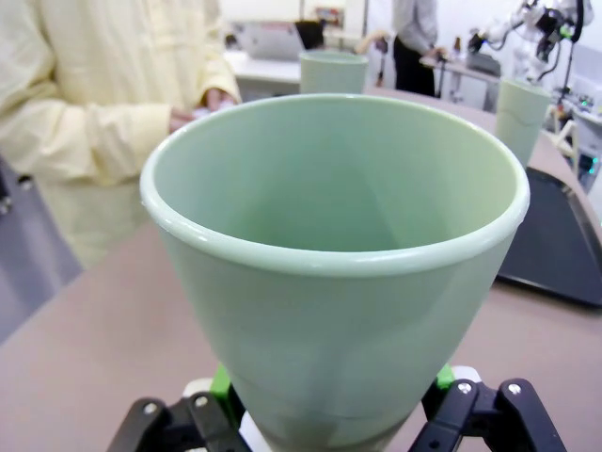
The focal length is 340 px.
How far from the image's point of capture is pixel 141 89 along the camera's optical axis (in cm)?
43.9

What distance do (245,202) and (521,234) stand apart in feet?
1.326

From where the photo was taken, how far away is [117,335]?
0.242m

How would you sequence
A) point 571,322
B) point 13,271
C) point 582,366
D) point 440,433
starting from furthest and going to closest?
point 13,271
point 571,322
point 582,366
point 440,433

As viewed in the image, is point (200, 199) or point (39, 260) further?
point (39, 260)

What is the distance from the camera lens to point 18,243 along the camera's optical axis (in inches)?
57.44

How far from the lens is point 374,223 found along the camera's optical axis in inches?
4.88

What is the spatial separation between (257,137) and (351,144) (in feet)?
0.106

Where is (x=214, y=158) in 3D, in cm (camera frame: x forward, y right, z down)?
(9.7, -2.7, -2.5)

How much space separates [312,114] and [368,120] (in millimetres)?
19

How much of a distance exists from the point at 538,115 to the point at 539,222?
0.532 feet

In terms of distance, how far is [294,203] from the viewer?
0.122 m

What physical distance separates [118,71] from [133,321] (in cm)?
37.3

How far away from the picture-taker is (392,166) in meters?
0.112

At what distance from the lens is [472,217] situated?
0.090 metres

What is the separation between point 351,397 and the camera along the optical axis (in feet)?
0.237

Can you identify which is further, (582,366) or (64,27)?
(64,27)

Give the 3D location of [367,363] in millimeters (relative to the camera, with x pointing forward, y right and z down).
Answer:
(63, 12, 23)

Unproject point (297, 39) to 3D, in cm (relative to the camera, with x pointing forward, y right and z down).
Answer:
(118.5, -3.6, -81.2)

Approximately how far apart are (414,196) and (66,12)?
0.518 m

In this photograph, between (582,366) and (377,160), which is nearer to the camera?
(377,160)

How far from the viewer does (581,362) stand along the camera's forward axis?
23.3 cm

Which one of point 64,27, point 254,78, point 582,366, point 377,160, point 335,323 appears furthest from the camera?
point 254,78
